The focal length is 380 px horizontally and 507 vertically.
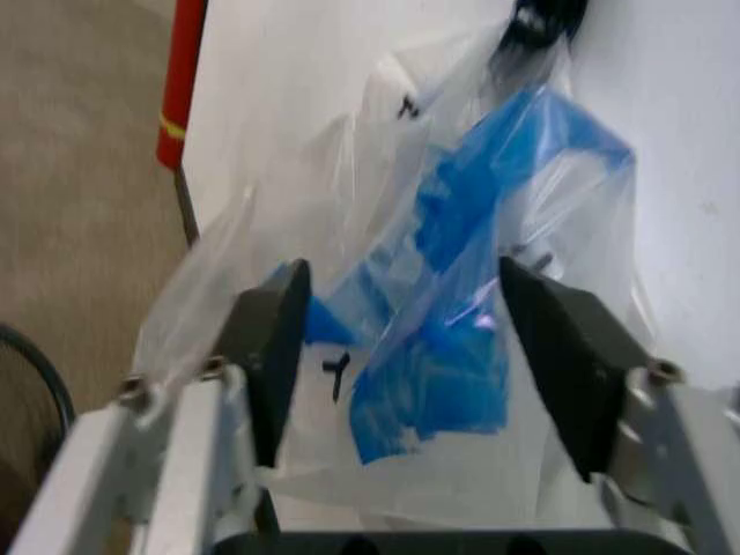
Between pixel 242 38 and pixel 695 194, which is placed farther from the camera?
pixel 242 38

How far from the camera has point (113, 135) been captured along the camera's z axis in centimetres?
99.0

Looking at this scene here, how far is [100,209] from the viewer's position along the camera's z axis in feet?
2.649

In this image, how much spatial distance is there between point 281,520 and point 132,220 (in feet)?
2.047

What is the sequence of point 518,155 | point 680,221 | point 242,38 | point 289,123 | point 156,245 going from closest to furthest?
point 518,155, point 680,221, point 289,123, point 242,38, point 156,245

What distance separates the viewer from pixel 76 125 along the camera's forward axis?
941mm

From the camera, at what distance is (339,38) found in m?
0.434

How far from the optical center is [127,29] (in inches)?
56.78

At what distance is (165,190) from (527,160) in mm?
1000

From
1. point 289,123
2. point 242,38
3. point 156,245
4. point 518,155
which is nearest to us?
point 518,155

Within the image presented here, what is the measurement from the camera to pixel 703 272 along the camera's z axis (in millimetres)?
187

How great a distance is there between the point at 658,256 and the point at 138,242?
0.890 metres

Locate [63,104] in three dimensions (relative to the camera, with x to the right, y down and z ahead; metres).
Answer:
(-0.786, -0.341, 0.965)

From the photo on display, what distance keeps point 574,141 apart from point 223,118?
714mm

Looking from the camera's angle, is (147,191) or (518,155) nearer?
(518,155)

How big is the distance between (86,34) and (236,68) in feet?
3.199

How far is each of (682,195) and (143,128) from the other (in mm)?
1234

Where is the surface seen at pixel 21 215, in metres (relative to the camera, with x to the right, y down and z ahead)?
(-0.650, -0.091, 0.701)

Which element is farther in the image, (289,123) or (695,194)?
(289,123)

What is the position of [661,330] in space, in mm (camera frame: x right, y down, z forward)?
(159, 20, 199)

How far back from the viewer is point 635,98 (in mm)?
211

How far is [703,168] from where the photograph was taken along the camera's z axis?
7.41 inches

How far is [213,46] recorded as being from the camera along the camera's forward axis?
80.1 cm
